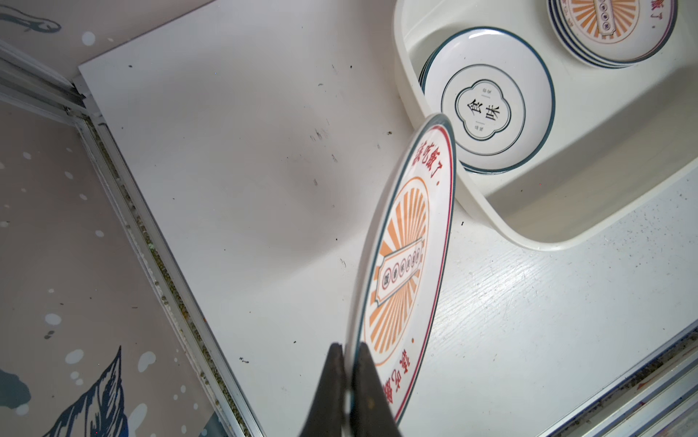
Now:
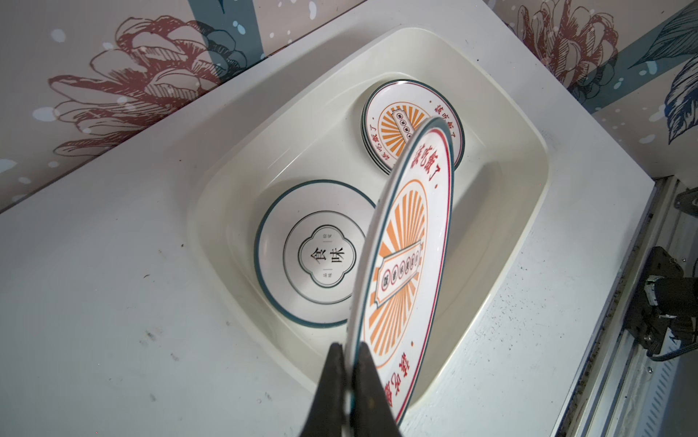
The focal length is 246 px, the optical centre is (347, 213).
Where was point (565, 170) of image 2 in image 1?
out of view
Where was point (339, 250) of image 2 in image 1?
[495, 108]
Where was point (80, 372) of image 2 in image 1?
[268, 144]
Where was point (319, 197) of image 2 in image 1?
[487, 49]
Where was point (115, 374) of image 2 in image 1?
[292, 155]
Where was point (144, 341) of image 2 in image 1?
[314, 137]
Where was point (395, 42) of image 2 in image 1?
out of view
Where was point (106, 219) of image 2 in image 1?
[294, 24]
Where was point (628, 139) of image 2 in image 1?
out of view
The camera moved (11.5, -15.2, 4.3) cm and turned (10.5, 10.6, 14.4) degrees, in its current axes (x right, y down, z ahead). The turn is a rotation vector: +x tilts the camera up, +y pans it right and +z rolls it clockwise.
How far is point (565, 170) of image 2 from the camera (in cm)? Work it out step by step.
Same point in image 1: out of view, so can't triangulate
Depth ≈ 50.3 cm
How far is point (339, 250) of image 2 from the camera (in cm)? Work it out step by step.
Same point in image 1: (495, 108)
Lens distortion: small, but non-square pixels can throw off triangulation
Depth ≈ 34.2 cm
